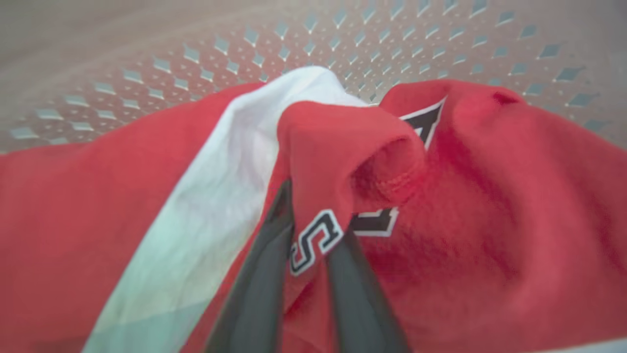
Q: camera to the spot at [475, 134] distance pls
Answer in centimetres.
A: Approximately 8.3 cm
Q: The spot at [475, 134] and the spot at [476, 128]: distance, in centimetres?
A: Approximately 0.3 cm
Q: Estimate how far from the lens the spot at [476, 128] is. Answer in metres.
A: Approximately 0.084 m
